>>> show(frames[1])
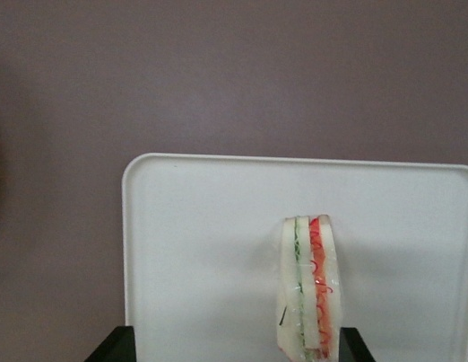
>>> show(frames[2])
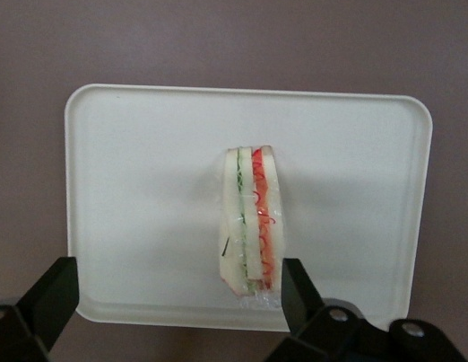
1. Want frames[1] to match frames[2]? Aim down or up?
Down.
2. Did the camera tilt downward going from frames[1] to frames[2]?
Yes.
